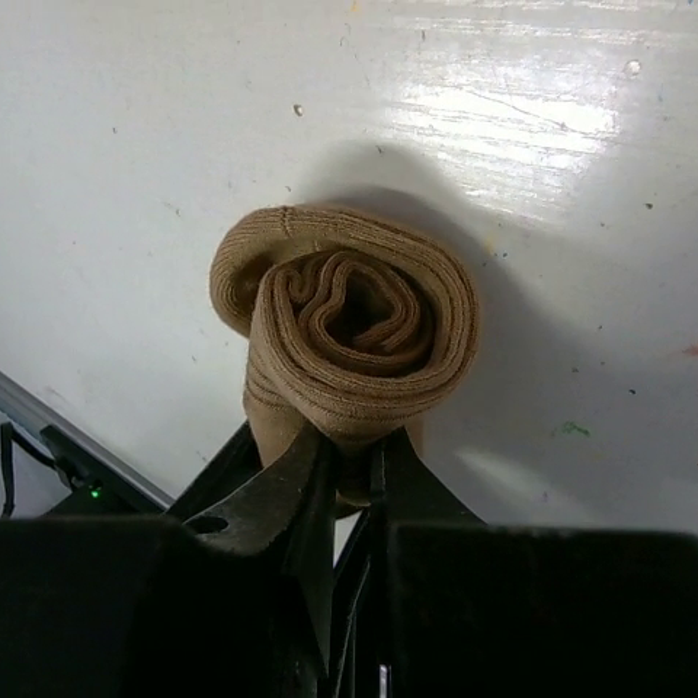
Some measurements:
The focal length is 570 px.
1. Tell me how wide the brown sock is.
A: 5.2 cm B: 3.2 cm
A
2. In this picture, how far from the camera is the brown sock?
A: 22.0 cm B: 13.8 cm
B
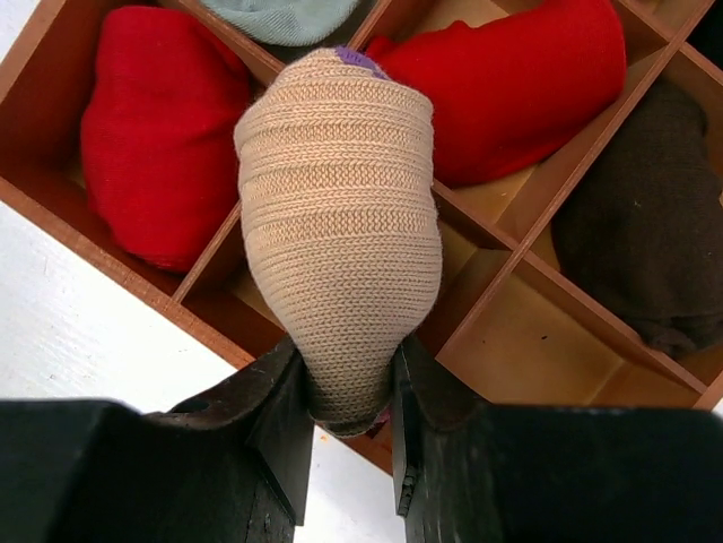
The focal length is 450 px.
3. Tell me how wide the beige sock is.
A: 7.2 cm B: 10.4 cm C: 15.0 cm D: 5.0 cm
D
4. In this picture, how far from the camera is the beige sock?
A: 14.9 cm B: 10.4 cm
B
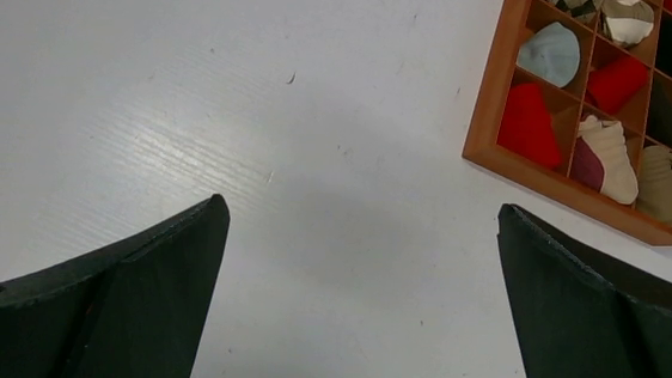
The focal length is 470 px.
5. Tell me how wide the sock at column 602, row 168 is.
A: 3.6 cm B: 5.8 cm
B
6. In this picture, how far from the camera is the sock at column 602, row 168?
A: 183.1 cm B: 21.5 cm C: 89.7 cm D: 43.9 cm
D
